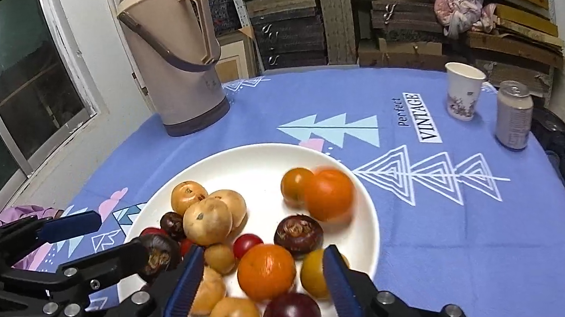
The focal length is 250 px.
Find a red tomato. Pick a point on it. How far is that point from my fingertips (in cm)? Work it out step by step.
Where the fingertips would meet: at (264, 257), depth ≈ 12.9 cm
Red tomato: at (247, 240), depth ≈ 20.7 cm
Ahead = object depth - fingertip depth = 20.7 - 12.9 = 7.8 cm
Right of the fingertips ≈ -1.4 cm
Down from the fingertips ≈ 0.7 cm
Total distance = √(ahead² + right² + down²) = √(7.8² + (-1.4)² + 0.7²) = 8.0 cm
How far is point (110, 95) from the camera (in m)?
1.186
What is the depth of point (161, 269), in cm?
17.2
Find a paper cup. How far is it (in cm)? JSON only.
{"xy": [457, 102], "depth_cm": 28.1}
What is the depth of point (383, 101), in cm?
38.2
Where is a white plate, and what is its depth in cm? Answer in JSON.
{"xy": [251, 170], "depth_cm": 30.1}
